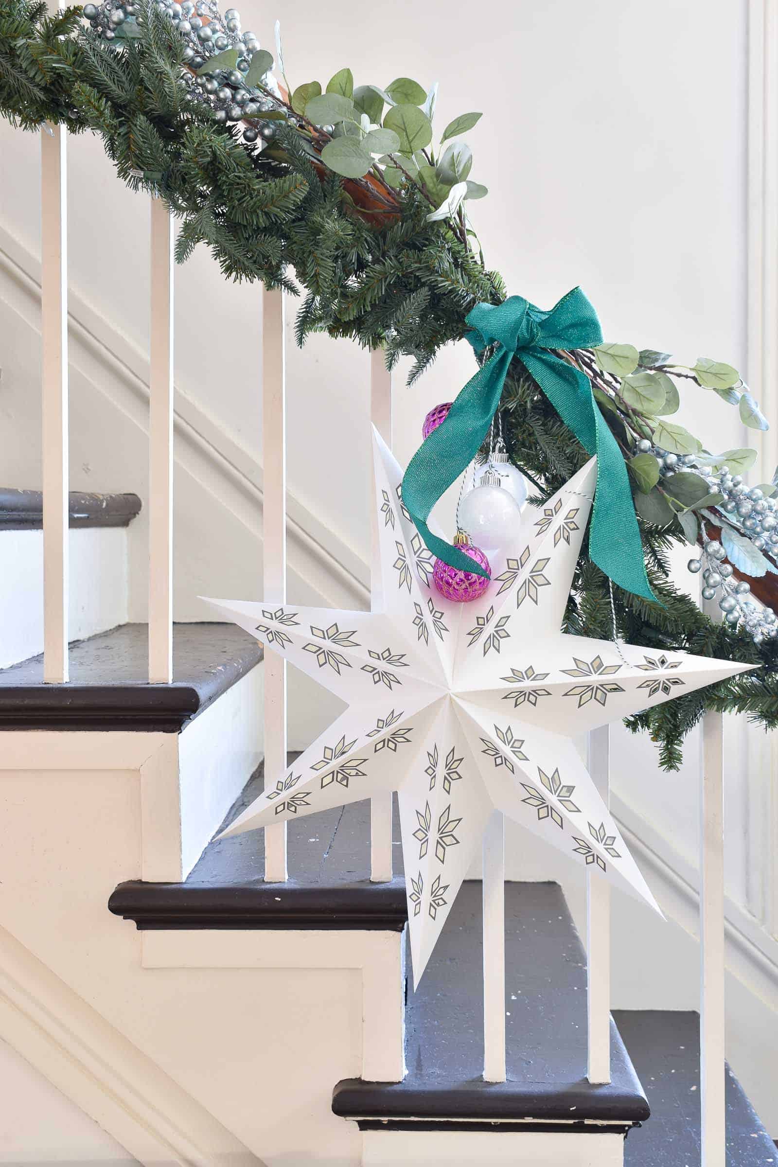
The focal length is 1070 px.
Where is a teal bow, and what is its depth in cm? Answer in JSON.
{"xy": [571, 407], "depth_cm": 98.6}
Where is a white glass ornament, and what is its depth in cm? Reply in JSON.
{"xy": [490, 515], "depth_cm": 95.6}
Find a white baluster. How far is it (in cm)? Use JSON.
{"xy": [272, 556], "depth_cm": 113.2}
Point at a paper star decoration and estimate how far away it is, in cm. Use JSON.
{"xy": [466, 703], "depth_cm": 96.4}
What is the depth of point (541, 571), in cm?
98.0
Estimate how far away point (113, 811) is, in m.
1.122
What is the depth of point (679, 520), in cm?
100.0
